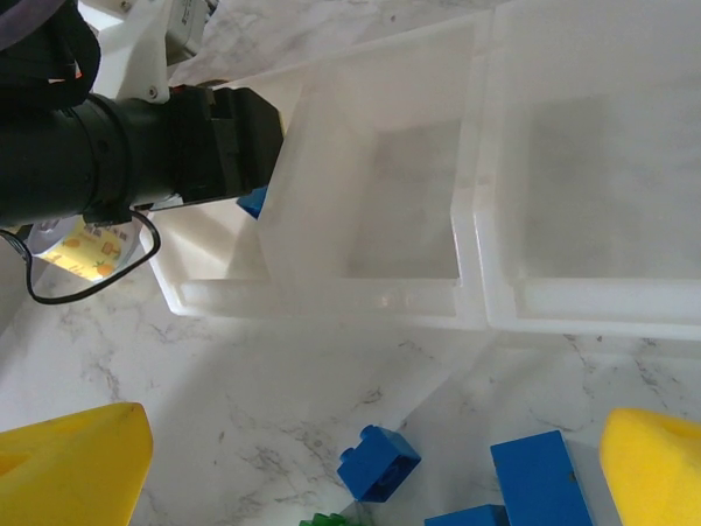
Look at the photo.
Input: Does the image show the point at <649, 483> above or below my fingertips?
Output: below
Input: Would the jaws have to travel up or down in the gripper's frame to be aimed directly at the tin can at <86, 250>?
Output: down
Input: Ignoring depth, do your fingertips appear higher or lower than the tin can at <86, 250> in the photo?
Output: lower
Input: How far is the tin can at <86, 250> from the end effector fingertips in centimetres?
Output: 43.4
